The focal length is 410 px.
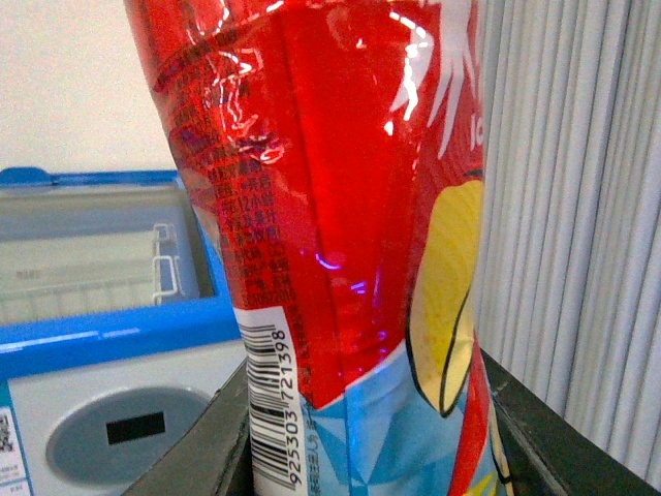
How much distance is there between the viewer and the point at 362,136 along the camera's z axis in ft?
0.20

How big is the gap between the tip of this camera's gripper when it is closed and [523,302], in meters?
0.65

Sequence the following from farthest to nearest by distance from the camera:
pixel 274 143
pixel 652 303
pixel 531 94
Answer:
pixel 531 94, pixel 652 303, pixel 274 143

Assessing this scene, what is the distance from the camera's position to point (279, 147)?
60mm

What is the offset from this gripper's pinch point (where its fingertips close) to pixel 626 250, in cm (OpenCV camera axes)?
(34.4, -2.5, 38.4)

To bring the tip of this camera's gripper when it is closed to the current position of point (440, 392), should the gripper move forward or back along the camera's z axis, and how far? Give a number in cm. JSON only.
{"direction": "back", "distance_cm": 3.3}

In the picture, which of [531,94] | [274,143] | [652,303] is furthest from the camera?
[531,94]

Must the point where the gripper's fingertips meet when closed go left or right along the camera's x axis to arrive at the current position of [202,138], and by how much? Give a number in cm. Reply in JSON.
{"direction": "left", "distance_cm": 2.8}

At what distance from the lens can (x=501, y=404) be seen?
0.239ft

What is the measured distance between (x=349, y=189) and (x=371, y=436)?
0.124ft

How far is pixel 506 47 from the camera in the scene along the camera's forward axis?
0.65 meters

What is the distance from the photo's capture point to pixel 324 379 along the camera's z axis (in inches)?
2.48

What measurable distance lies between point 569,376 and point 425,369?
65.1 cm

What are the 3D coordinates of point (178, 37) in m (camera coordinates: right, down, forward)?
(-0.023, -0.033, 0.063)

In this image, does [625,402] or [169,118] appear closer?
[169,118]

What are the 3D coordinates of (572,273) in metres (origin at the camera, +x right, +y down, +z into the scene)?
(0.340, 0.028, 0.574)

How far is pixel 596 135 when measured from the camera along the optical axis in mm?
513

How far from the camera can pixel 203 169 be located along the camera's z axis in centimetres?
6.5

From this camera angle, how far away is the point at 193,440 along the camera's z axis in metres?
0.07

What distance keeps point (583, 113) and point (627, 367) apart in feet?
1.06

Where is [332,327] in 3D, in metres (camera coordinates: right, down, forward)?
(0.000, 0.011, 0.062)

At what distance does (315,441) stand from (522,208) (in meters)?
0.67

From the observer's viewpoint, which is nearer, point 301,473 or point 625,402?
point 301,473

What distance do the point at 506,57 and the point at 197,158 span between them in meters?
0.72

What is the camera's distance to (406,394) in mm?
64

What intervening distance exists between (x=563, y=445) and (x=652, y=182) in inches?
20.26

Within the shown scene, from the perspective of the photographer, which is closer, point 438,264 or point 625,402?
point 438,264
